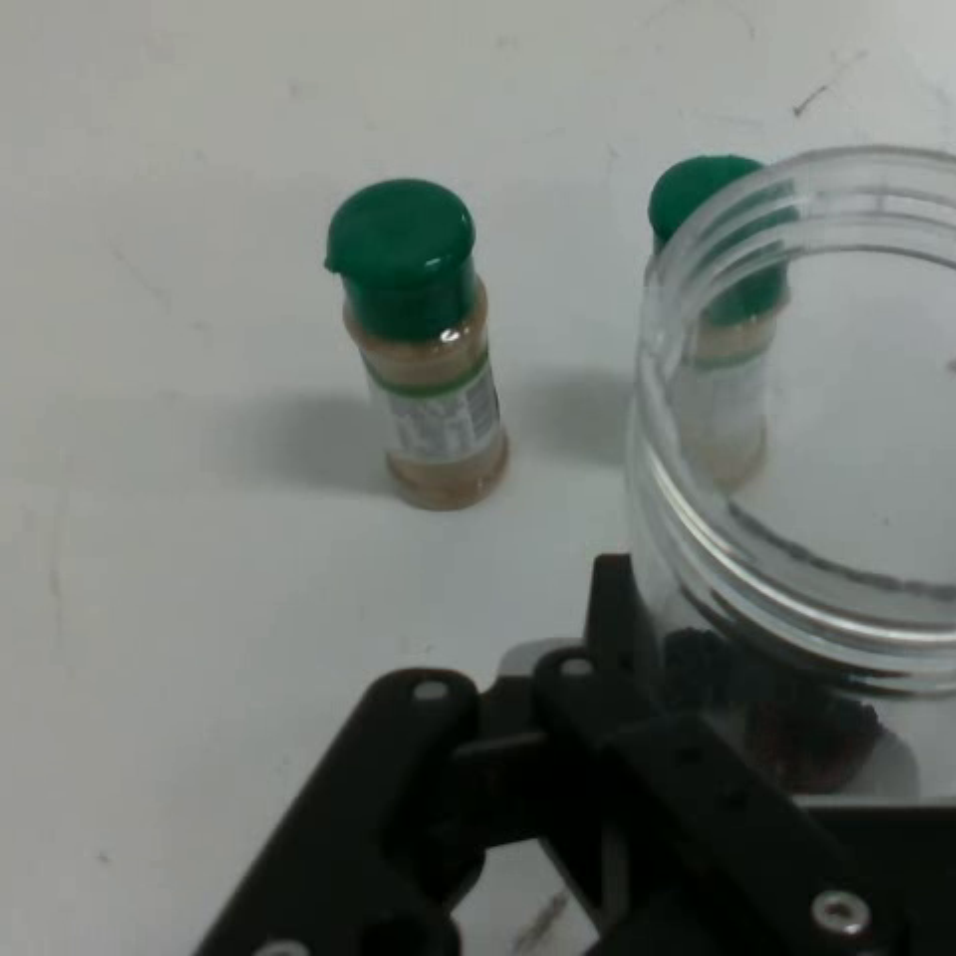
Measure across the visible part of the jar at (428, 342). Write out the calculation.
Physical size ≈ 3.4 cm
Opposite edges: (362, 355), (487, 332)
Apparent size = √((487 - 362)² + (355 - 332)²) = 127 px
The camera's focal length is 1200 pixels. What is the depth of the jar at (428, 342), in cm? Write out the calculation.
Distance = focal length × physical size / apparent size = 1200 × 3.4 / 127 = 32.1 cm
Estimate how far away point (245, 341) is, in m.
0.411
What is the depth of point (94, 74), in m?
0.490
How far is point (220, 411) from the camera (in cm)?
39.4
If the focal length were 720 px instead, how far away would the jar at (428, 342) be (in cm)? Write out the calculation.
Distance = focal length × physical size / apparent size = 720 × 3.4 / 127 = 19.3 cm
